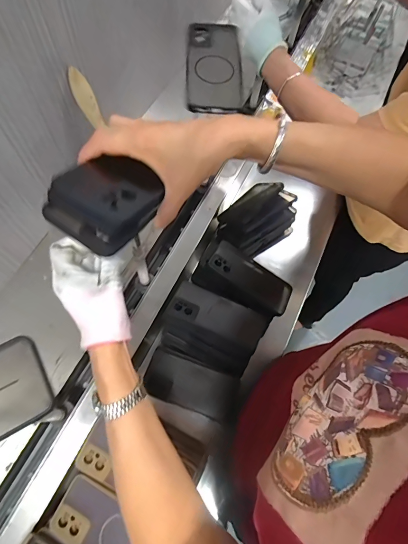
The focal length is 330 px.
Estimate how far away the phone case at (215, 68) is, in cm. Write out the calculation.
Edge pixels: (218, 23), (218, 114)
Real size ≈ 12.7 cm
Size in the image = 114 - 23 = 91 px
Depth = focal length · real size / size in the image = 330 · 12.7 / 91 = 46.1 cm
